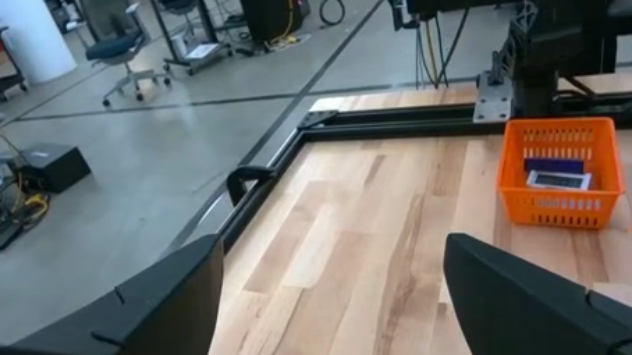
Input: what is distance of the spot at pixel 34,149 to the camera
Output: Roughly 335.8 cm from the viewpoint.
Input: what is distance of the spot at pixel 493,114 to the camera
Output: Roughly 67.5 cm from the viewpoint.
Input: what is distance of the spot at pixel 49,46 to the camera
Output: Roughly 509.9 cm from the viewpoint.
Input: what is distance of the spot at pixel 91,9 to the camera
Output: Roughly 419.1 cm from the viewpoint.
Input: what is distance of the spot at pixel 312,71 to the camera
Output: Roughly 390.8 cm from the viewpoint.
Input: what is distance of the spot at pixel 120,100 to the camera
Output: Roughly 462.0 cm from the viewpoint.
